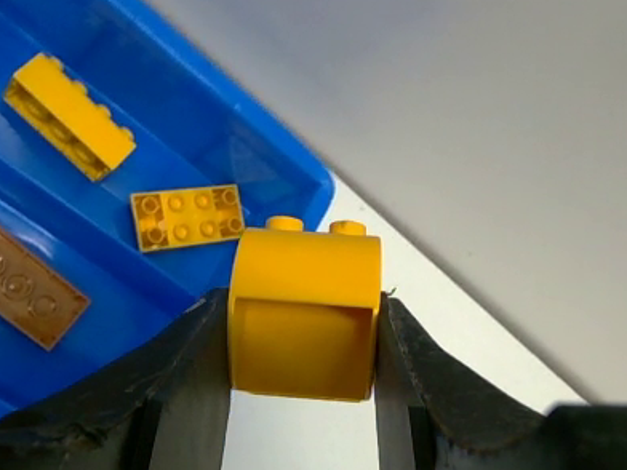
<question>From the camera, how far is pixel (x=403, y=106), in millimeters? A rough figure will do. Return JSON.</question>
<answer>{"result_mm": 354}</answer>
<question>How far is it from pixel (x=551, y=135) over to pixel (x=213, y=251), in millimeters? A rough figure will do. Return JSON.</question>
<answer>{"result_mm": 198}</answer>
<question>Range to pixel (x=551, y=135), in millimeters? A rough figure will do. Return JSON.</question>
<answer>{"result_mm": 319}</answer>
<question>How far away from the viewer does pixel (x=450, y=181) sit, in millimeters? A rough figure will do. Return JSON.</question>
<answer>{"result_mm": 390}</answer>
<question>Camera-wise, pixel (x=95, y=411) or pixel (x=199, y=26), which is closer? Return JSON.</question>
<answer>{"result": "pixel (x=95, y=411)"}</answer>
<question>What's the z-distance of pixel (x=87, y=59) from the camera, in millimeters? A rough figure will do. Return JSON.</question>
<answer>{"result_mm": 334}</answer>
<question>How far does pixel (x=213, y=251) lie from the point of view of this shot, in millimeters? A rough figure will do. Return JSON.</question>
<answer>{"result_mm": 373}</answer>
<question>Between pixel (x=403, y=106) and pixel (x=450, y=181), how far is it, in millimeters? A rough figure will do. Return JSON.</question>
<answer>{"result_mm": 63}</answer>
